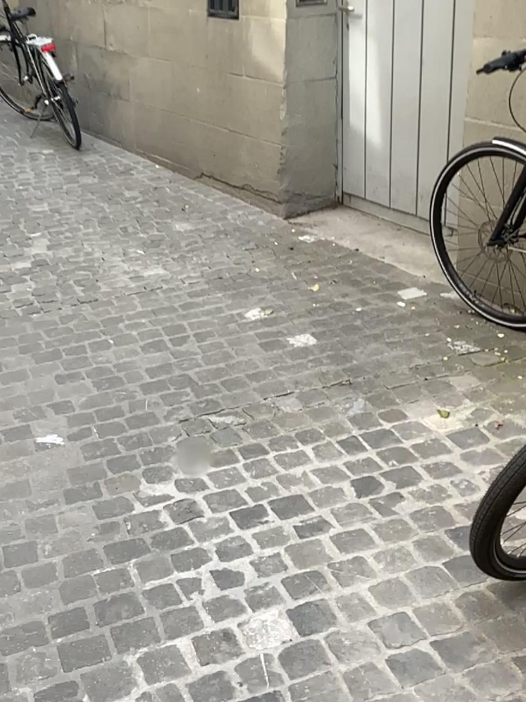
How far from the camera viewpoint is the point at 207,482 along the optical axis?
111 inches

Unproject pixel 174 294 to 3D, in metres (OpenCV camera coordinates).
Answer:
(-0.37, -0.24, 4.19)

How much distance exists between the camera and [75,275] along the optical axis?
4450mm

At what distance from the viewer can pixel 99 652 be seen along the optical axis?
2197 millimetres

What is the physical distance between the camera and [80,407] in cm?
327

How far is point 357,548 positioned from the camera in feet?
8.17

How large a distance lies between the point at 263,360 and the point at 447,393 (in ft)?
2.21

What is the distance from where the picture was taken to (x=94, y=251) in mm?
4751

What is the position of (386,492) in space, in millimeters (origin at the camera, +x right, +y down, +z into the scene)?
(330, 378, 2702)

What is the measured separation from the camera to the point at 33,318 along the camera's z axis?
401cm

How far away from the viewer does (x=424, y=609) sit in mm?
2263

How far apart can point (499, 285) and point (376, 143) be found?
1.39m

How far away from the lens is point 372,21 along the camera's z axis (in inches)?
187

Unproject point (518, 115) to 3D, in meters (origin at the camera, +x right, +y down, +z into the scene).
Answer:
(0.94, -0.87, 3.71)

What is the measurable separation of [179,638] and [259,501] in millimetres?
561
